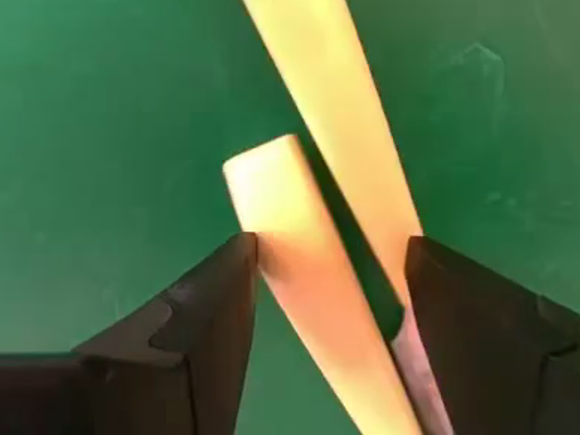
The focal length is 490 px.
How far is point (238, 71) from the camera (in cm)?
10.1
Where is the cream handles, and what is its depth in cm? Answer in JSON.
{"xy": [293, 241], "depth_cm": 9.8}
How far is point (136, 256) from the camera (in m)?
0.117
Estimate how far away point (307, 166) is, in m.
0.097
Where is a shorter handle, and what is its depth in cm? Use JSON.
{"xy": [262, 220], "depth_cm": 9.8}
